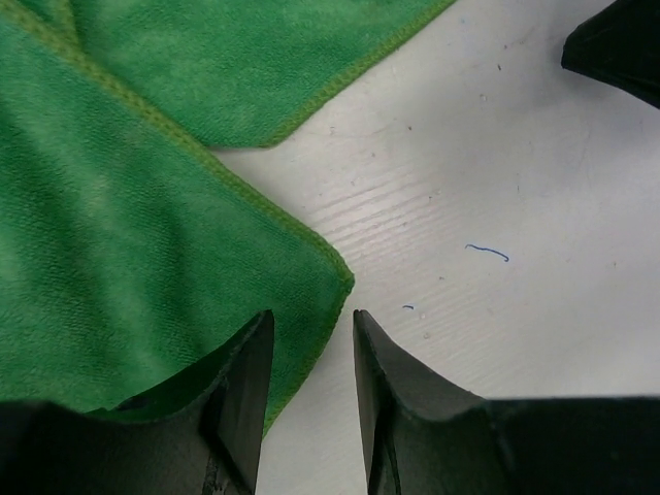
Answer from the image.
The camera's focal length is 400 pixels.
please estimate depth for the surface at (587, 352)
Give it in millimetres.
210
please estimate depth for the surface at (477, 198)
Give it in millimetres.
176
please estimate depth for the surface at (482, 393)
Give it in millimetres.
200
please estimate depth for the surface at (222, 431)
Give it in millimetres.
74
please estimate depth for the surface at (481, 238)
Give it in millimetres.
181
